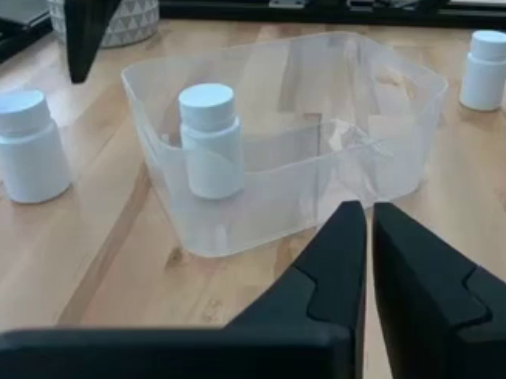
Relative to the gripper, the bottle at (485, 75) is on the right.
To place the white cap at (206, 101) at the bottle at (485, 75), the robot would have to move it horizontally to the right in the image.
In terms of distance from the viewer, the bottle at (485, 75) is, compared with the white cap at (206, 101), farther.
